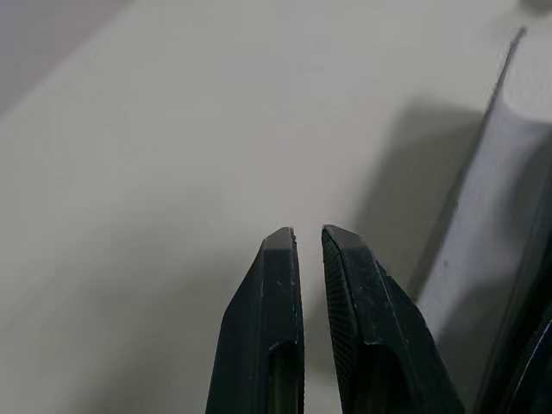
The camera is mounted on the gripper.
Please estimate how far the point at (89, 34) lies from the point at (300, 312). Measure in inches. Roughly is fine. Use a full sentence.
Answer:
The segment joining the point at (89, 34) and the point at (300, 312) has a length of 13 inches.
Please estimate how far the point at (438, 226) lies from the point at (300, 361). Measure in inches. Roughly is fine. Use a full sentence.
Answer:
The segment joining the point at (438, 226) and the point at (300, 361) has a length of 4 inches.
Please estimate how far the point at (377, 125) lies from the point at (285, 298). Measure in inches. Roughly is fine. Use a full sentence.
Answer:
The segment joining the point at (377, 125) and the point at (285, 298) has a length of 6 inches.
Where along the depth axis is the point at (377, 125), counting from the camera (inches)? Roughly is fine. Use a full sentence.
Answer:
The point at (377, 125) sits 7 inches from the camera.
I want the one farther from the camera, the point at (300, 312) or the point at (89, 34). Use a full sentence.
Answer:
Of the point at (300, 312) and the point at (89, 34), the camera is farther from the point at (89, 34).
Which of the two, the point at (438, 226) or the point at (285, 298), is further from the camera? Use a full sentence.
Answer:
Comparing the point at (285, 298) and the point at (438, 226), the more distant object is the point at (438, 226).
Is the separation between the point at (244, 319) and the camera under 6 inches?
Answer:
Yes.
